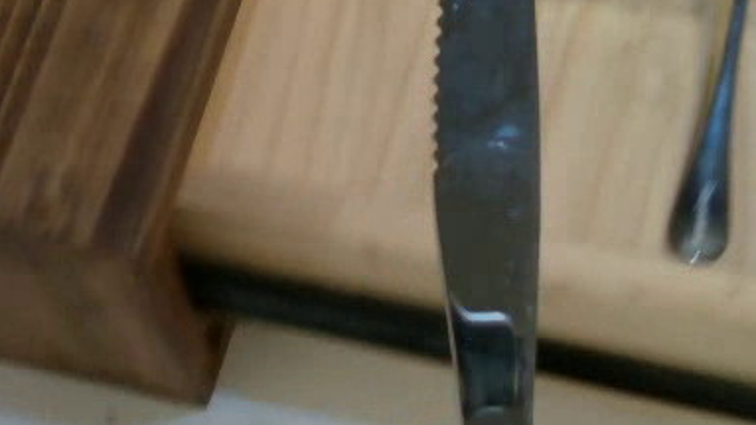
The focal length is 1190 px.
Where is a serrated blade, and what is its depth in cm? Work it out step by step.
Position in the image: (486, 60)
Opposite edges: (435, 179), (537, 181)
Size in pixels = √((537 - 435)² + (181 - 179)²) = 102 px
Physical size ≈ 1.4 cm
Depth = focal length × physical size / size in pixels = 1190 × 1.4 / 102 = 16.3 cm
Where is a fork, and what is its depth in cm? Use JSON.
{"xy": [705, 180], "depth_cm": 44.8}
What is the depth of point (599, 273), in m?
0.345
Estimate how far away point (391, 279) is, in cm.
37.5
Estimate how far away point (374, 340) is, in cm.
39.6
